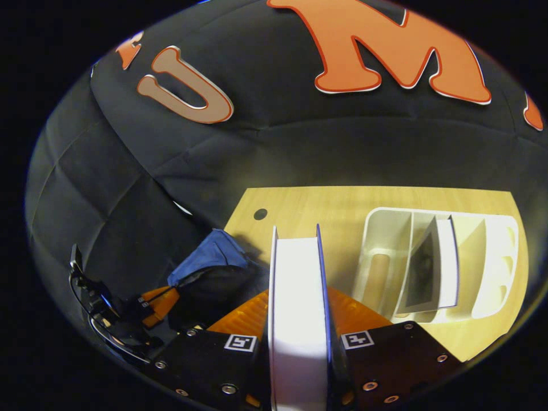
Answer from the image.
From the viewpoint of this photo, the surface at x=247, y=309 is 0.105 m away.
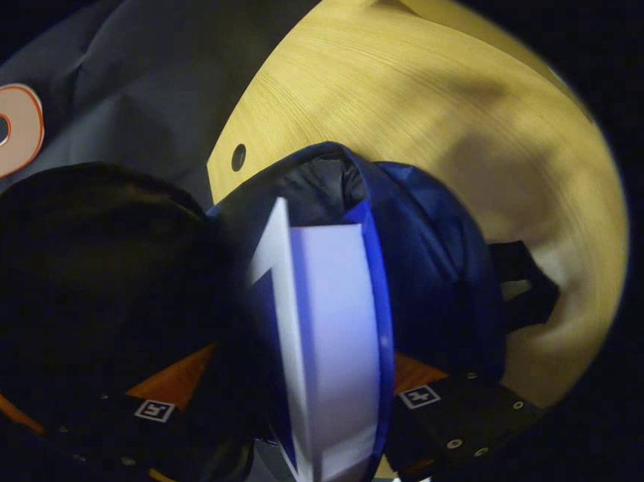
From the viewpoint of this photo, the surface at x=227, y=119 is 0.404 m away.
